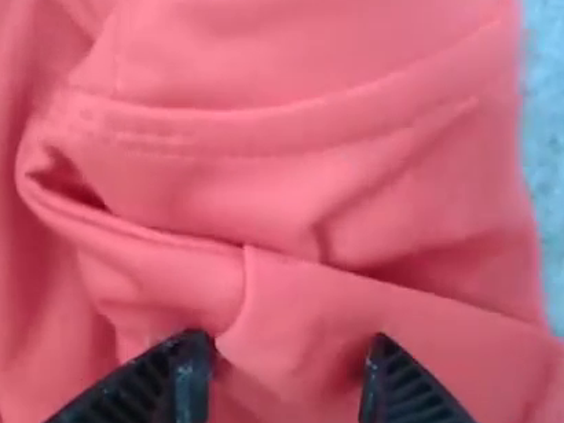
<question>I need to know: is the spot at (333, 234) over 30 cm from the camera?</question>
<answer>no</answer>
